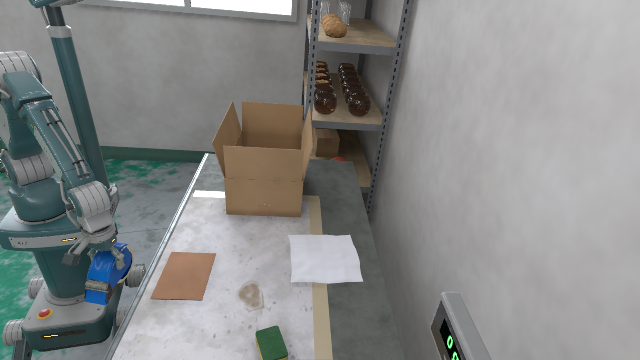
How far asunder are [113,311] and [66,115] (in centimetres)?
222.8

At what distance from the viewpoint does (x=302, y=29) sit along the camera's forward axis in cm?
267.1

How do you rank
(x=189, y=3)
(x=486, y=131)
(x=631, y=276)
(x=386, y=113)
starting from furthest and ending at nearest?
(x=189, y=3), (x=386, y=113), (x=486, y=131), (x=631, y=276)

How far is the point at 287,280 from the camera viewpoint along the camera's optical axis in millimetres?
1168

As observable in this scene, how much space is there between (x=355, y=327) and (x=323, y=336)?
10.0 centimetres

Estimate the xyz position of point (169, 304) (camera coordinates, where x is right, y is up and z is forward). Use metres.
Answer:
(-0.440, -0.364, 1.051)

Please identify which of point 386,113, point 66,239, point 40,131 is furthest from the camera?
point 386,113

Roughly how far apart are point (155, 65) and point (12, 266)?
1.619 m

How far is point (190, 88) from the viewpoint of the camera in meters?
2.859

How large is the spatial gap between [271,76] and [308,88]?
1138mm

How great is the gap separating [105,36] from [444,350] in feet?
9.892

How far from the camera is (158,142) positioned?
3087mm

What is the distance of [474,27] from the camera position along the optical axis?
106.4cm

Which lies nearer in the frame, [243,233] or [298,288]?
[298,288]

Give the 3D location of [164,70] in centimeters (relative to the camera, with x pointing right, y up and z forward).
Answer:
(-120.3, 84.7, 277.8)

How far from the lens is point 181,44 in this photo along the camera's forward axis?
8.812 ft

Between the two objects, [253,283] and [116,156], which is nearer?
[253,283]

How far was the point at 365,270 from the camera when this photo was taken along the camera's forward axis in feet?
4.058

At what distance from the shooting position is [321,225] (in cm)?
142.9

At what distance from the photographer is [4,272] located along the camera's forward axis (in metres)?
1.990

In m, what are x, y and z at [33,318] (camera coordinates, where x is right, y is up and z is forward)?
(-1.007, -0.487, 1.262)

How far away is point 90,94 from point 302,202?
230.5 centimetres

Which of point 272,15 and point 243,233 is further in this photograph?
point 272,15
